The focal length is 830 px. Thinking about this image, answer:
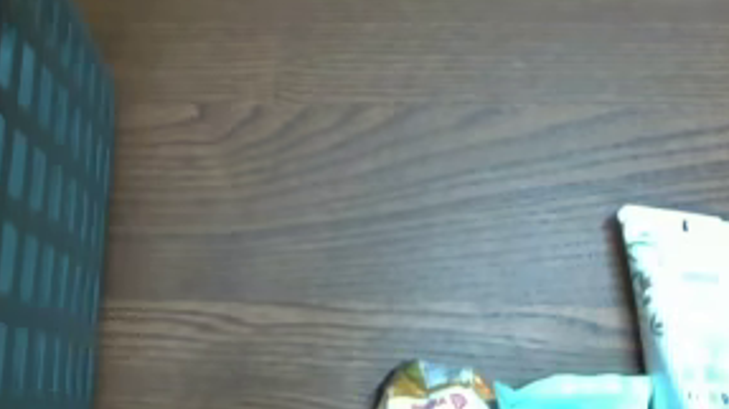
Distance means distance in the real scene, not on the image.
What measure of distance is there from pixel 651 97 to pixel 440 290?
0.176 metres

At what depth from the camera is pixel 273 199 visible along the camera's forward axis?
1.634ft

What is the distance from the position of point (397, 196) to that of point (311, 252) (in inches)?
2.42

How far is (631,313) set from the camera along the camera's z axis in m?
0.481

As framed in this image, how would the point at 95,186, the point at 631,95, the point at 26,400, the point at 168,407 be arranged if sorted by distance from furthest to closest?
the point at 631,95, the point at 168,407, the point at 95,186, the point at 26,400

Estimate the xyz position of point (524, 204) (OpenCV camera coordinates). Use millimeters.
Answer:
(94, -1, 496)

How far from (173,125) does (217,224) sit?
70 millimetres

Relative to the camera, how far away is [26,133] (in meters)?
0.316

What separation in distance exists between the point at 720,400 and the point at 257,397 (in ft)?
0.799

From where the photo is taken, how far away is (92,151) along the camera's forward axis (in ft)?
1.404

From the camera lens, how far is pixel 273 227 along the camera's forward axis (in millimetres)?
495

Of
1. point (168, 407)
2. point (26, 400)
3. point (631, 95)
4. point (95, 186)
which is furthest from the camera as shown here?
point (631, 95)

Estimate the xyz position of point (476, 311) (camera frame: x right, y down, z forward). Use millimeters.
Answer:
(63, 61, 482)

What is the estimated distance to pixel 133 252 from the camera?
0.492m

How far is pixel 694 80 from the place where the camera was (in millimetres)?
512

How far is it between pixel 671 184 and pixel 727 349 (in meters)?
0.102

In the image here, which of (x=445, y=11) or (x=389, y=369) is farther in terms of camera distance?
(x=445, y=11)

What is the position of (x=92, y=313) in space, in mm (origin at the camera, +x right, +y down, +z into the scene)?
(-147, 59, 442)

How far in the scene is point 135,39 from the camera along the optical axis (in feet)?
1.715

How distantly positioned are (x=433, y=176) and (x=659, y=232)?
0.130 m

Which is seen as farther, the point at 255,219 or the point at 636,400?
the point at 255,219

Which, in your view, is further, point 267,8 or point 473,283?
point 267,8

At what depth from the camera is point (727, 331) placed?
45.1 centimetres
